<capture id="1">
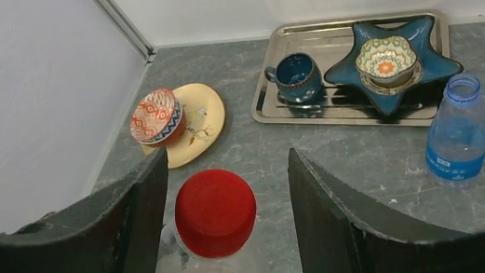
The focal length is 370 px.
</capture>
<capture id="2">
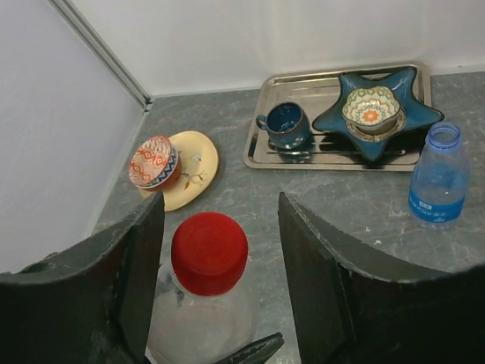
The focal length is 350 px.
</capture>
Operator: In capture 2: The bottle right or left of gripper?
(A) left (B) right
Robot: (B)
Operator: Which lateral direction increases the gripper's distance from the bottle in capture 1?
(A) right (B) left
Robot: (B)
